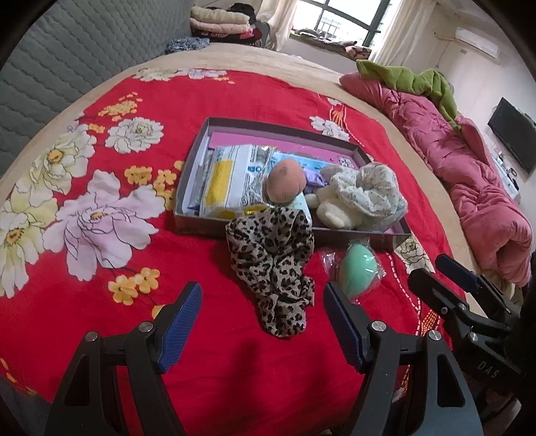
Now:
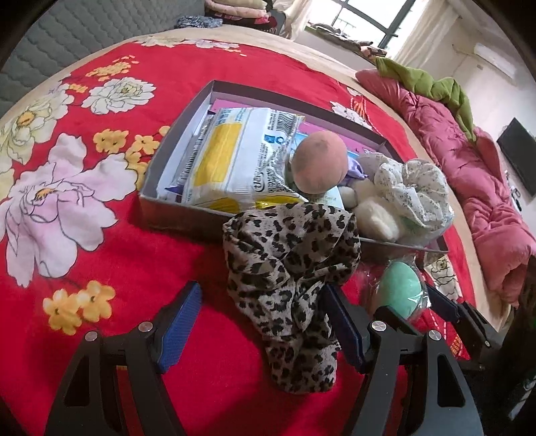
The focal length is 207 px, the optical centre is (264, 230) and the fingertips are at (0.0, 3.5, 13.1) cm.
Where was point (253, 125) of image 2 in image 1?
[240, 160]
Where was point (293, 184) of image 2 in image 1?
[268, 198]
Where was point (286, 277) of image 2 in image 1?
[265, 254]
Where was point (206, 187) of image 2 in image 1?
[214, 205]
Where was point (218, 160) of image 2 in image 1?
[219, 187]
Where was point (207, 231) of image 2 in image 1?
[217, 232]
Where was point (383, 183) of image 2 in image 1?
[334, 188]
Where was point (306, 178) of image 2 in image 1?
[274, 194]
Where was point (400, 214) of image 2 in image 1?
[351, 208]
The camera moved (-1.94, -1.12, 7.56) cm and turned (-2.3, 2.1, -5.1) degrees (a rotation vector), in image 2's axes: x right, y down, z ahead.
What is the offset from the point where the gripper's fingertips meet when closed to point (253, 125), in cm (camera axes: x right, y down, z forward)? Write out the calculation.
Match in image 1: (240, 160)
Lens distortion: too large to triangulate
Depth ≈ 13.8 cm
Right of the camera ≈ -0.8 cm
Down from the camera ≈ -7.7 cm
From the fingertips = (right, down, depth) − fingertips = (-0.8, -7.7, 13.8) − (0.0, 3.5, 13.1) = (-0.8, -11.2, 0.7) cm
Between the fingers? no
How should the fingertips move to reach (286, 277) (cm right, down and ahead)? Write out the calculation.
Match in image 1: (265, 254)
Lens distortion: small
Corrected for the turn = (265, 254) rotated by (2.3, -2.1, 5.1) degrees = (256, 245)
Shift in y = 245 − 277 = -32 px
Pixels from centre = 245 − 230 = 15 px
Depth = (focal length × move down − pixels from centre × move ahead) / shift = (207 × (-1.12) − 15 × 7.56) / (-32) = (-231.84 − 113.4) / (-32) = -345.24 / (-32) = 10.8 cm
Right of the camera = (x − centre x) × depth / focal length = (286 − 264) × 10.8 / 207 = 1.1 cm
Down from the camera = (y − centre y) × depth / focal length = (277 − 230) × 10.8 / 207 = 2.5 cm
From the fingertips = (right, down, depth) − fingertips = (1.1, 2.5, 10.8) − (0.0, 3.5, 13.1) = (1.1, -1.0, -2.3) cm
Between the fingers? maybe
